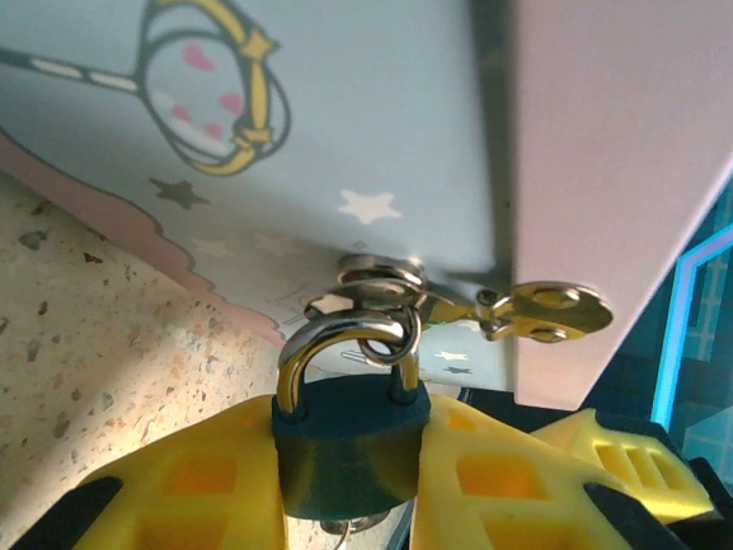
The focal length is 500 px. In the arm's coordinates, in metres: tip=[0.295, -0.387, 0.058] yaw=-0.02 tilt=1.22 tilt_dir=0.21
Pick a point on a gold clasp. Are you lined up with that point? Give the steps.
Gold clasp: pixel (546, 309)
Where the gripper would land if lowered straight down: (160, 380)
Gap right in the picture ≈ -0.010 m (measured parallel to the ground, though from here the point appears right of the landing spot)
Gap up in the picture ≈ 0.032 m
Picture right, in the arm's axes = (cos(yaw), sin(yaw)) = (cos(-0.02), sin(-0.02)) = (1.000, -0.020)
Picture up, in the arm's axes = (-sin(yaw), cos(yaw)) = (0.020, 1.000)
Move = gap right × picture right + gap up × picture up = -0.010 × (1.000, -0.020) + 0.032 × (0.020, 1.000) = (-0.009, 0.032) m
New position = tip + move = (0.295, -0.387) + (-0.009, 0.032) = (0.286, -0.355) m
Length of the move = √((-0.009)² + 0.032²) = 0.033 m
Lined up (within 0.02 m)? 0.033 ≥ 0.02, so no
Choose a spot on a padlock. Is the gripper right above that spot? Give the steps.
Padlock: pixel (349, 447)
Where the gripper would land if lowered straight down: (160, 380)
Gap right in the picture ≈ -0.018 m (measured parallel to the ground, though from here the point appears right of the landing spot)
Gap up in the picture ≈ 0.010 m (measured parallel to the ground, though from here the point appears below the landing spot)
Picture right, in the arm's axes = (cos(yaw), sin(yaw)) = (cos(-0.02), sin(-0.02)) = (1.000, -0.020)
Picture up, in the arm's axes = (-sin(yaw), cos(yaw)) = (0.020, 1.000)
Move = gap right × picture right + gap up × picture up = -0.018 × (1.000, -0.020) + 0.010 × (0.020, 1.000) = (-0.018, 0.010) m
New position = tip + move = (0.295, -0.387) + (-0.018, 0.010) = (0.277, -0.377) m
Length of the move = √((-0.018)² + 0.010²) = 0.021 m
Lined up (within 0.02 m)? 0.021 ≥ 0.02, so no
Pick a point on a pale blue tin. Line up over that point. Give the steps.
Pale blue tin: pixel (254, 93)
Where the gripper would land if lowered straight down: (160, 380)
Gap right in the picture ≈ -0.037 m (measured parallel to the ground, though from here the point appears right of the landing spot)
Gap up in the picture ≈ 0.058 m
Picture right, in the arm's axes = (cos(yaw), sin(yaw)) = (cos(-0.02), sin(-0.02)) = (1.000, -0.020)
Picture up, in the arm's axes = (-sin(yaw), cos(yaw)) = (0.020, 1.000)
Move = gap right × picture right + gap up × picture up = -0.037 × (1.000, -0.020) + 0.058 × (0.020, 1.000) = (-0.036, 0.059) m
New position = tip + move = (0.295, -0.387) + (-0.036, 0.059) = (0.259, -0.328) m
Length of the move = √((-0.036)² + 0.059²) = 0.069 m
Lined up already (within 0.02 m)? 0.069 ≥ 0.02, so no
